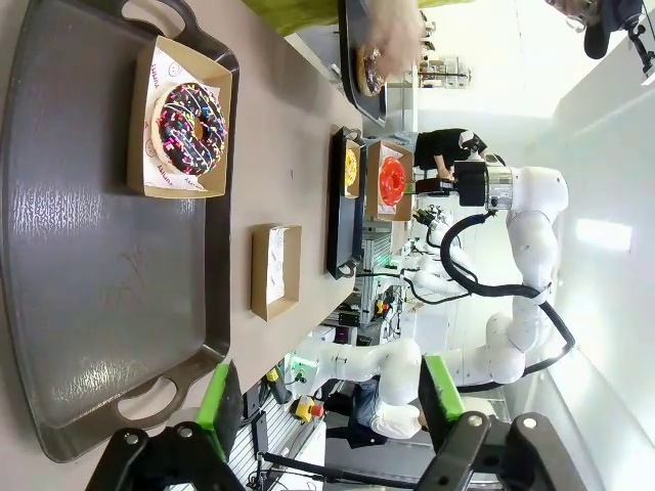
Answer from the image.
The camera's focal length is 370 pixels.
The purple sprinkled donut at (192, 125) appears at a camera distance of 0.32 meters.
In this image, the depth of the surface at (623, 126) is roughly 2.20 meters.
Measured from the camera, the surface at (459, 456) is 0.08 meters away.
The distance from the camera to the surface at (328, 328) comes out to 2.80 meters.
